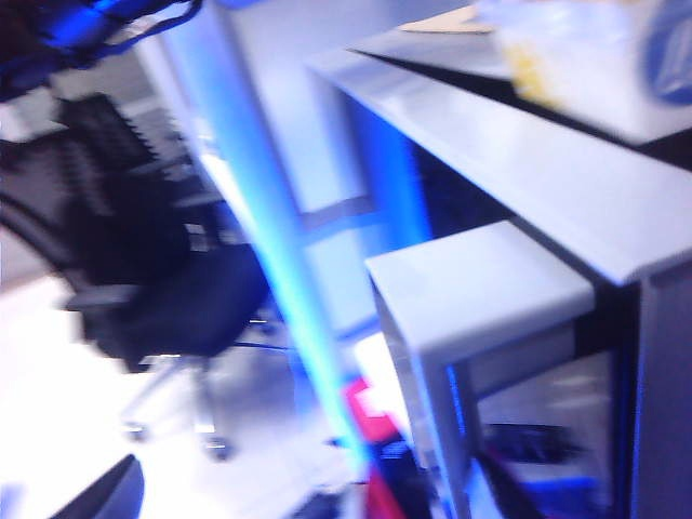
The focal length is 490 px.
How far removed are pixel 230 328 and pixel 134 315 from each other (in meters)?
0.274

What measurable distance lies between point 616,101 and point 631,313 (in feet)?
0.152

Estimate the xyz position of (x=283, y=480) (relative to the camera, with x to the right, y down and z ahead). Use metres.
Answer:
(-0.170, 0.556, 1.230)

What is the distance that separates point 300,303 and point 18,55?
385mm

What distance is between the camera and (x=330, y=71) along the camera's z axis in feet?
1.015

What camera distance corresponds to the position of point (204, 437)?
137.5 centimetres

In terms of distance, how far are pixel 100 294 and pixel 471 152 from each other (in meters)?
1.264

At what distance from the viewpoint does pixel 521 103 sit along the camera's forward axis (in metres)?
0.167

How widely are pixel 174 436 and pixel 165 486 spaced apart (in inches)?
6.67

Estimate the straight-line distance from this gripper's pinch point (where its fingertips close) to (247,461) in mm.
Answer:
1347

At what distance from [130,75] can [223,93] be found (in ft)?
7.250

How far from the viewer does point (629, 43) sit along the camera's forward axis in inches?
3.66

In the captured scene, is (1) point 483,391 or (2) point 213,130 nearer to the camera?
(1) point 483,391

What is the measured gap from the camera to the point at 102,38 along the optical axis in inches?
11.05

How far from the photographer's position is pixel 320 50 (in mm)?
541

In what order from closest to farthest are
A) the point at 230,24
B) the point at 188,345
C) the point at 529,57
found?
the point at 529,57, the point at 230,24, the point at 188,345

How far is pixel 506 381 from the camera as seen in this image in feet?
0.322

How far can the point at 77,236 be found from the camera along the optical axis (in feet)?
4.198

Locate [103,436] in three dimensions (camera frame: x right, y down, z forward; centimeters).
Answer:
(-78.1, 56.1, 155.1)

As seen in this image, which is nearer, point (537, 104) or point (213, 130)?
point (537, 104)

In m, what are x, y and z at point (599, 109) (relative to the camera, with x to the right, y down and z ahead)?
(0.057, -0.034, 0.113)

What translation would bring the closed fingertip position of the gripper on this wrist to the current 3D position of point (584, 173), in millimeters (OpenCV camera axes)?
(61, -56, 14)

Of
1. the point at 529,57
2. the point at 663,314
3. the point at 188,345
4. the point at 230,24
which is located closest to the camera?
the point at 663,314

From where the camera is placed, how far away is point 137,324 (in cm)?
127.7

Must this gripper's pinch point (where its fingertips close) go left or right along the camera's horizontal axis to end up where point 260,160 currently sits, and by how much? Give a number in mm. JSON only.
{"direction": "left", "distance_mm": 90}

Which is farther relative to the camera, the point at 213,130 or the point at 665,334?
the point at 213,130

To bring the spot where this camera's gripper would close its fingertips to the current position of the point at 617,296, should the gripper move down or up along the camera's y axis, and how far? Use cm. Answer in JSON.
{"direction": "up", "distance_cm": 3.0}
